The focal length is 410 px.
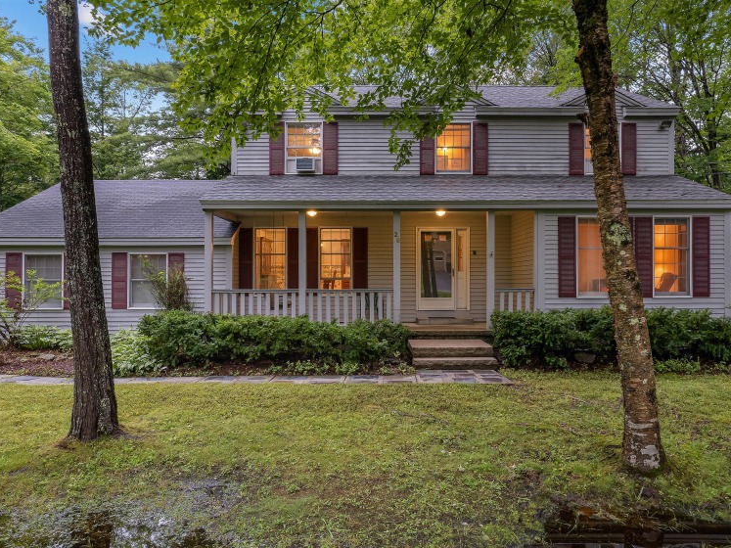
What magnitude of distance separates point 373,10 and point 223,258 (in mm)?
7214

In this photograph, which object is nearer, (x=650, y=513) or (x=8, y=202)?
(x=650, y=513)

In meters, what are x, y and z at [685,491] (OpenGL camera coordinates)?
(2.21, -1.50, -2.78)

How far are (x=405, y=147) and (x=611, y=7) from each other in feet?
11.4

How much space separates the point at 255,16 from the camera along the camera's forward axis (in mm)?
3512

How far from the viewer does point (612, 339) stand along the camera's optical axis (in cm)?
669

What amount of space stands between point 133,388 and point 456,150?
8.24 meters

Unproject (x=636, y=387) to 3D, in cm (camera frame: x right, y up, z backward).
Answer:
(199, -83, -297)

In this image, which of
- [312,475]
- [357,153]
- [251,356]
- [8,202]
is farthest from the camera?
[8,202]

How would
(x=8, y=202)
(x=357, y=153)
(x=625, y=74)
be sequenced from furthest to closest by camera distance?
(x=8, y=202), (x=625, y=74), (x=357, y=153)

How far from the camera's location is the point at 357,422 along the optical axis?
4.29 m

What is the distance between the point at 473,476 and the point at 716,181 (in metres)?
17.4

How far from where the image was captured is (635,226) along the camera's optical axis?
830 cm

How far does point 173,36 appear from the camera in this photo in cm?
391

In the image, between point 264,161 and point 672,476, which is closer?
point 672,476

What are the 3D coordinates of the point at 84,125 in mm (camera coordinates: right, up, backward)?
(-2472, 1306, -3675)

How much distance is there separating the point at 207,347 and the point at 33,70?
51.4 ft

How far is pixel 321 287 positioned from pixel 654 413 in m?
7.88

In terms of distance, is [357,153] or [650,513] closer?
[650,513]

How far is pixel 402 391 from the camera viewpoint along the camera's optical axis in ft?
17.9

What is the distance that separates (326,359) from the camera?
699 cm

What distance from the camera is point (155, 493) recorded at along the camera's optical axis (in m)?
2.95

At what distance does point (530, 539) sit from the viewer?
2.37 m
